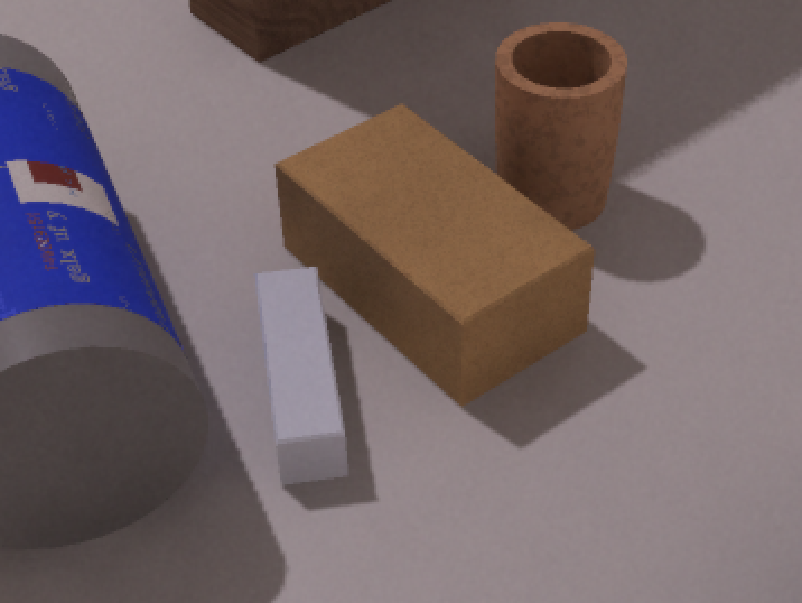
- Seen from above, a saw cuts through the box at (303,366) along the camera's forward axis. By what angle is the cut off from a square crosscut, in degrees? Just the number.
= 81
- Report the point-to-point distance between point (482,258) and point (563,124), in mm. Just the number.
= 54
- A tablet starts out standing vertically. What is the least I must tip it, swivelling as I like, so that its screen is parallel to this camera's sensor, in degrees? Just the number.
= 44
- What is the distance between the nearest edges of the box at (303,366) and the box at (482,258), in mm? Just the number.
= 7
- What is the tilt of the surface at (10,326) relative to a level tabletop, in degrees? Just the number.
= 7
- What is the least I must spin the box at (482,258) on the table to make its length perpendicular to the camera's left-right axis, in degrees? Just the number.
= 36
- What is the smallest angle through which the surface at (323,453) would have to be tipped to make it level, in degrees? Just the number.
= 90
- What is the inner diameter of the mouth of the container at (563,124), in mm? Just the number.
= 29
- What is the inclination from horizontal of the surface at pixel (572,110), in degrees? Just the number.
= 90
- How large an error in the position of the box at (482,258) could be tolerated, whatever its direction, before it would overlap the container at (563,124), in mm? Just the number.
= 15
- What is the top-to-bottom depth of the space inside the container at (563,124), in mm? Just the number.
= 46
